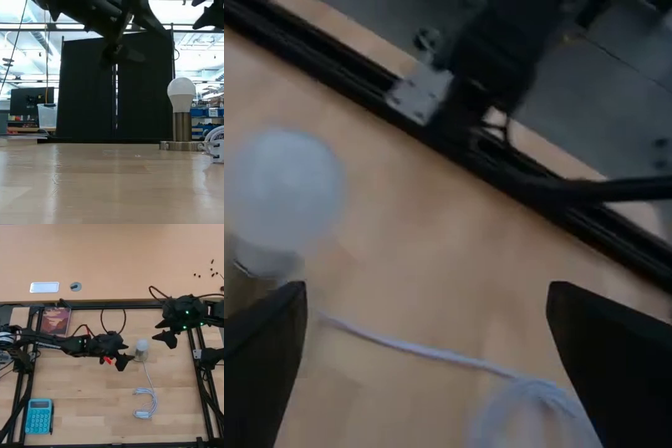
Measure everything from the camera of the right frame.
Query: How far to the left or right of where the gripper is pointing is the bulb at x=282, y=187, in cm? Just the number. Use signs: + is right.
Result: -5.8
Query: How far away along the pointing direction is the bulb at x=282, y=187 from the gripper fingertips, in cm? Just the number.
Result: 7.6
